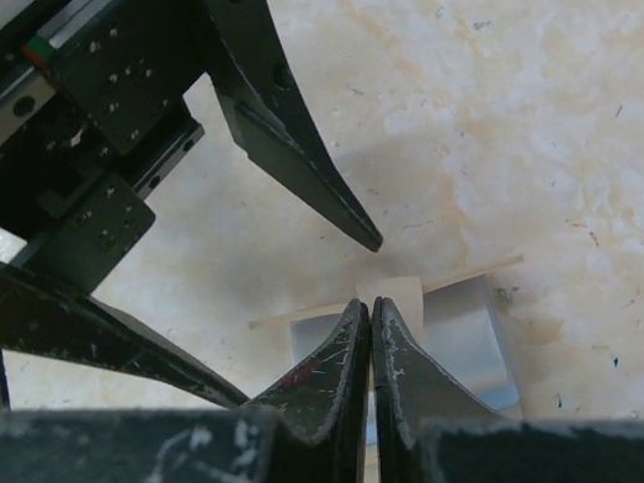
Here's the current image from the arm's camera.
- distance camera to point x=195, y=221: 0.305 m.
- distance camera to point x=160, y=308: 0.298 m.
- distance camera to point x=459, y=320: 0.263 m.
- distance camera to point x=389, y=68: 0.301 m.
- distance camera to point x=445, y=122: 0.287 m.
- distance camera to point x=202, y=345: 0.288 m.
